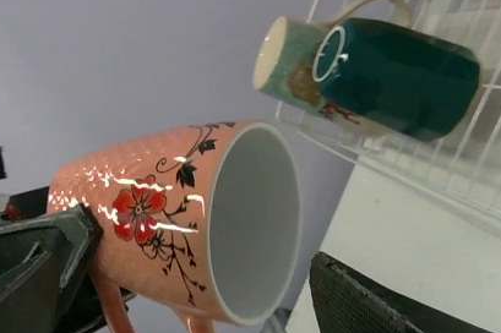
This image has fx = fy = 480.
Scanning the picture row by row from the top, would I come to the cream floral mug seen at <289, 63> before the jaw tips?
yes
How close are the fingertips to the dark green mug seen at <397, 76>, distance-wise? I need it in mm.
294 mm
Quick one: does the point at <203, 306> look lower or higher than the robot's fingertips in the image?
lower
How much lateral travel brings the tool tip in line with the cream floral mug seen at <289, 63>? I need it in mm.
95 mm right
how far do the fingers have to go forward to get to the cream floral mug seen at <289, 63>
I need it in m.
0.29 m
